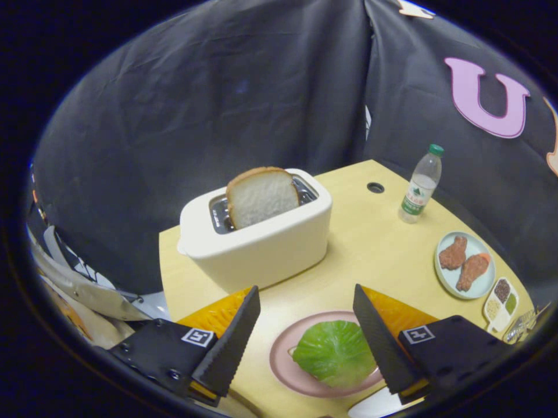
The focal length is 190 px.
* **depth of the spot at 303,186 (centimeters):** 28.4
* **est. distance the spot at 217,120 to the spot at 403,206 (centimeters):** 60.2
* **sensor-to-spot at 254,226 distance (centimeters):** 22.4
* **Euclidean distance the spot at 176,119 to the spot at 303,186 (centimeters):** 48.3
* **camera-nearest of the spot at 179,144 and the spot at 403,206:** spot at 403,206
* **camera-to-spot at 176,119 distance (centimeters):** 45.7
